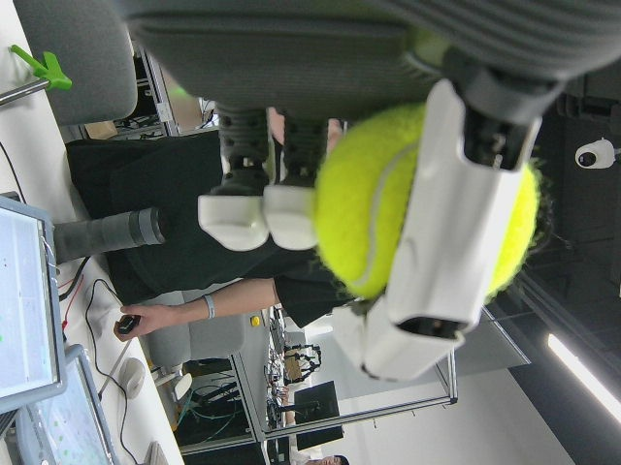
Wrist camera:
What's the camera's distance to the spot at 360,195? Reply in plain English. Around 3.0 inches.
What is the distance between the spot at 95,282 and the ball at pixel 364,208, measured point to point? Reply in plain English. Close to 41.7 inches.
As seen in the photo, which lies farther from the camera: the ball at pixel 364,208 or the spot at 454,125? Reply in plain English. The ball at pixel 364,208 sits farther back.
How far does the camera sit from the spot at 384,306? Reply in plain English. Approximately 2.9 inches.
